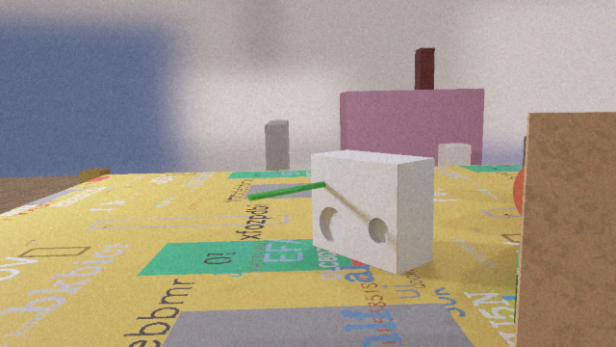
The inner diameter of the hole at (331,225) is 1.0 inches.
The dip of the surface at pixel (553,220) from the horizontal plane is 55 degrees.
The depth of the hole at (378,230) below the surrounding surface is 0.2 inches.
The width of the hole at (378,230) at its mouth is 0.6 inches.
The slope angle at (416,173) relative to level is 90 degrees.
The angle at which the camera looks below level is 9 degrees.
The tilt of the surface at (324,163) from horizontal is 90 degrees.
